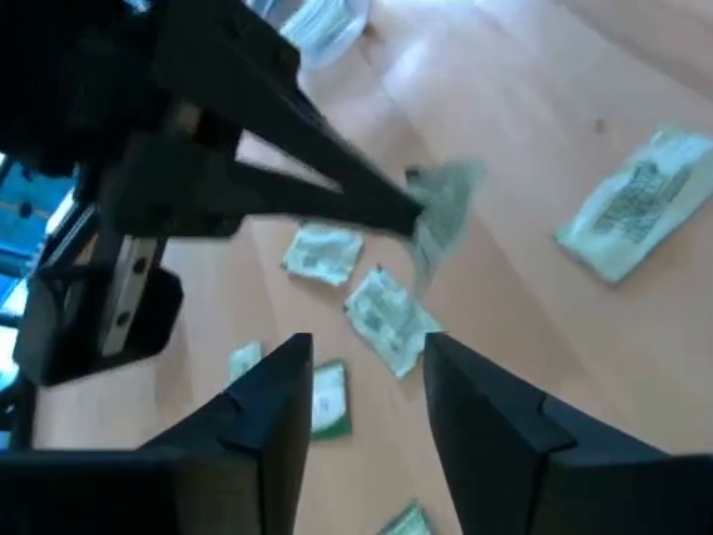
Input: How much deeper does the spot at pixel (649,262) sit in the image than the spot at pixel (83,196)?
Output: 0.047 metres
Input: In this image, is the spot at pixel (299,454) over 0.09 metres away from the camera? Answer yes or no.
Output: no
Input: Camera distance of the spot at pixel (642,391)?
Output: 0.171 metres
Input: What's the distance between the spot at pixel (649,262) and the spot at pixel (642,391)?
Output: 0.048 metres
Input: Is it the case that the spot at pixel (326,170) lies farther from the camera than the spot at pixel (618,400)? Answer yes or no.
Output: no
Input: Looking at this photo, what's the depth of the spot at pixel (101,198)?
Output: 0.135 metres
